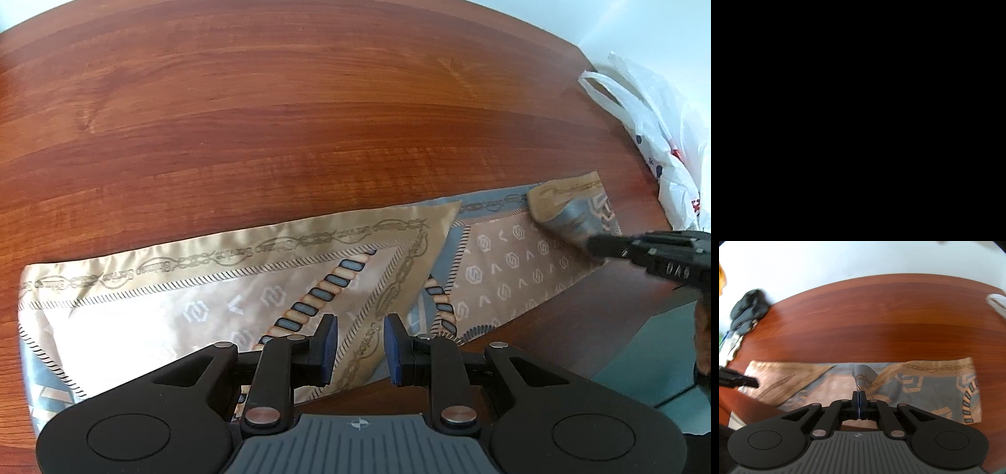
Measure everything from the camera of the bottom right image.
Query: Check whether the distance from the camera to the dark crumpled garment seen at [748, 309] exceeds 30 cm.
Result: yes
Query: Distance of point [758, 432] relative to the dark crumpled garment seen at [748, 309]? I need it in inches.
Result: Around 35.7 in, point to point.
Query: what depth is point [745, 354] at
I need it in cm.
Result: About 49.2 cm from the camera.
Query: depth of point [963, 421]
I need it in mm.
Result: 167 mm or so.
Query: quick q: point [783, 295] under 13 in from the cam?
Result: no
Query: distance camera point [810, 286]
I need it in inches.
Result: 24.6 in, roughly.
